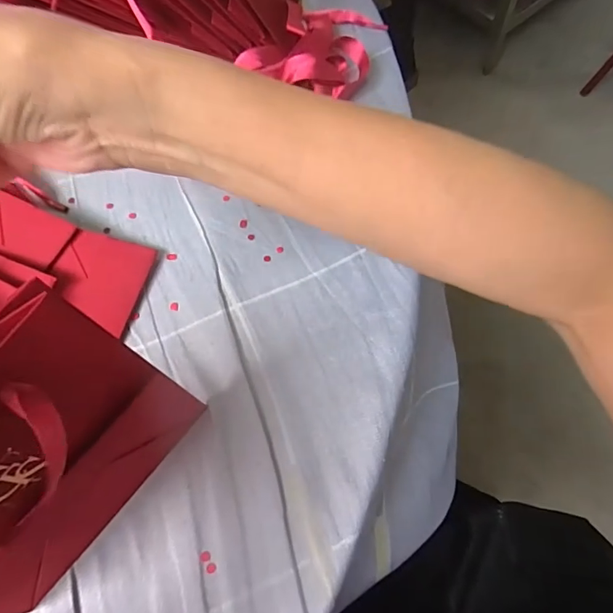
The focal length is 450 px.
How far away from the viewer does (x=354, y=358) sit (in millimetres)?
302

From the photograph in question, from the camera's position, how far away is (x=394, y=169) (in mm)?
168

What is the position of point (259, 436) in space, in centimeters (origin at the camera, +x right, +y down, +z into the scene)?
(-2.8, 8.2, 28.7)

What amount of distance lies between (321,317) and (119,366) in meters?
0.14

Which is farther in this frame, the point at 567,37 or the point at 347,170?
the point at 567,37

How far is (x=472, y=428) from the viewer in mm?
1040

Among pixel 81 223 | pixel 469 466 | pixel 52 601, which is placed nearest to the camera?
pixel 52 601

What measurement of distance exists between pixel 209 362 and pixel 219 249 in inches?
3.49

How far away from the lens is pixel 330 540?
0.26 metres

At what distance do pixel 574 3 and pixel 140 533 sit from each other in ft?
6.72

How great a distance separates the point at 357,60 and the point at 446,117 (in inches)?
50.80

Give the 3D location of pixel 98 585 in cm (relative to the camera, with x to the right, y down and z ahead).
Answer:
(-11.4, 15.6, 26.3)

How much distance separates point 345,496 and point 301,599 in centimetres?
5.8

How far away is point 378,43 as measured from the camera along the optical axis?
1.384 ft

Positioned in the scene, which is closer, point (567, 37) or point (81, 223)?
point (81, 223)

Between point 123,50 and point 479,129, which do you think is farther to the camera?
point 479,129

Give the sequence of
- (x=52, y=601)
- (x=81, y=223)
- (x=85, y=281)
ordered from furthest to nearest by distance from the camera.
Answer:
(x=81, y=223) → (x=85, y=281) → (x=52, y=601)

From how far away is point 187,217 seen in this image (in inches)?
14.11

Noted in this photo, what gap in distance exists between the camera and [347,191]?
0.568 ft

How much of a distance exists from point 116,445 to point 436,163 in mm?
208

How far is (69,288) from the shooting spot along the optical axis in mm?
327

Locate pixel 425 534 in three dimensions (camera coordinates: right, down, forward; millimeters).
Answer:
(108, 203, 392)

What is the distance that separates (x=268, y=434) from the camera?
0.29 metres
